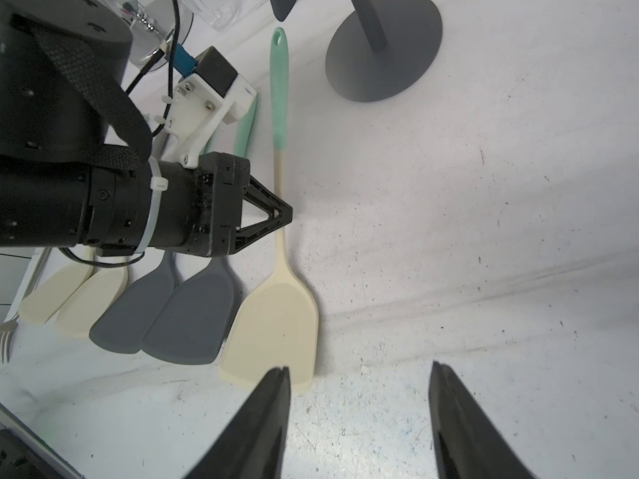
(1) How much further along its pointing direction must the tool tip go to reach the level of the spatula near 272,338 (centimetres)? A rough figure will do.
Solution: Approximately 14 centimetres.
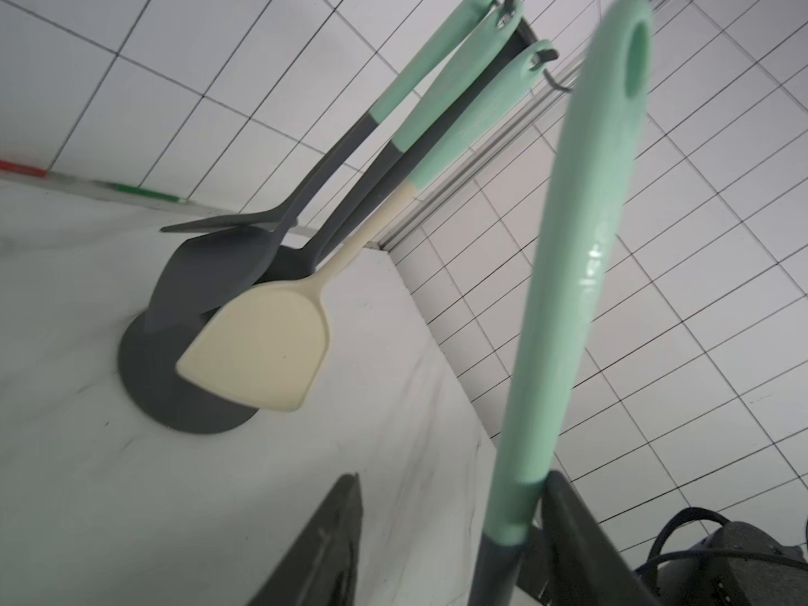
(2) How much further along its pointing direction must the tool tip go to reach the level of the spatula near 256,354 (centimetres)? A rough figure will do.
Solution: Approximately 17 centimetres.
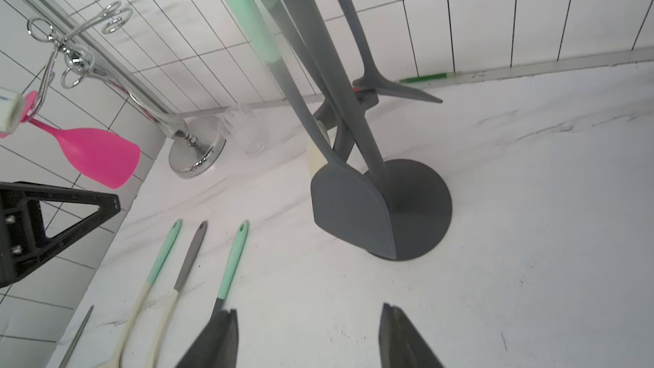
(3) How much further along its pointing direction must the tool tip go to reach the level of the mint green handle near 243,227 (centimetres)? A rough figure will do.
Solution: Approximately 35 centimetres.
